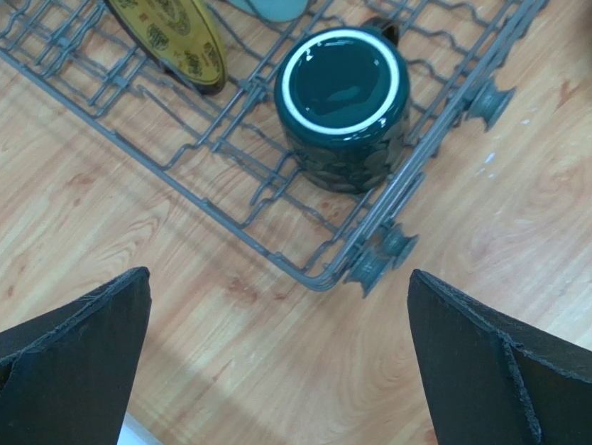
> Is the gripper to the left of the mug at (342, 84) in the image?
Yes
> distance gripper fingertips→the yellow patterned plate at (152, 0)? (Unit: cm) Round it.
Around 31 centimetres
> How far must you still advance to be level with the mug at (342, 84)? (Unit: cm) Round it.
Around 16 centimetres
